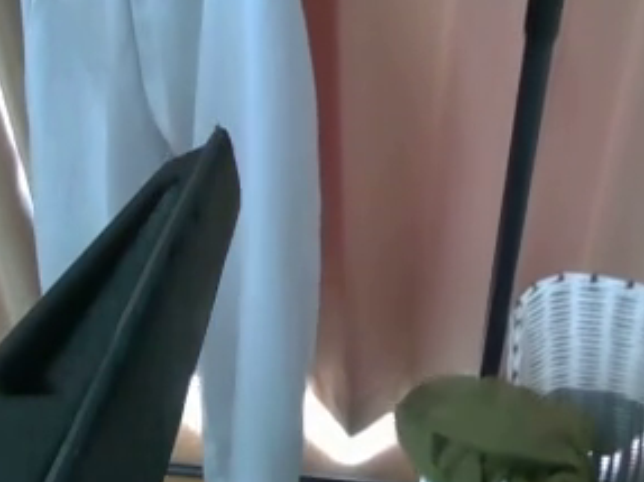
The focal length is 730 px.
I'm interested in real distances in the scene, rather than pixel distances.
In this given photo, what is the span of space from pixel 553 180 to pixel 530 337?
21.1cm

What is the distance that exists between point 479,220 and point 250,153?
1.547 feet

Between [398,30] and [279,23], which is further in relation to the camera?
[398,30]

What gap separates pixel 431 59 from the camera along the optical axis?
760 mm

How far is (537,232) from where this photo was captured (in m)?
0.912

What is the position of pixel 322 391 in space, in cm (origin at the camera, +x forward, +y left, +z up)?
(109.8, -0.5, -22.0)

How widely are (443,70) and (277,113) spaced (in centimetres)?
36.4

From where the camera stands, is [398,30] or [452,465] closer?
[452,465]

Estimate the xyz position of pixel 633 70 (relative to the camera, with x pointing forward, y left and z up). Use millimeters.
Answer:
(771, -352, 193)

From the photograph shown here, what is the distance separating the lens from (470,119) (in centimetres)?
79.8

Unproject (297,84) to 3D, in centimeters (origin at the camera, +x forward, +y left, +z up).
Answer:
(45.0, 1.4, 9.6)

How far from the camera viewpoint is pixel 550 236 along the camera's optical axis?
92.3 cm

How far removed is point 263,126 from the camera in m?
0.460

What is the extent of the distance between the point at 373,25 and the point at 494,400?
40.2 centimetres

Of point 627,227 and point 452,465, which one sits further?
point 627,227

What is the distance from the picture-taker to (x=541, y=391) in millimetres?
814

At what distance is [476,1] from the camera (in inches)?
28.14

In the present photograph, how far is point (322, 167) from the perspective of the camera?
0.853 m

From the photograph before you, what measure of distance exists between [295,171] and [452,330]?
1.930ft

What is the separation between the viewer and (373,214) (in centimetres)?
89.0

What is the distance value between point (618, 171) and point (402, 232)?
0.281 metres
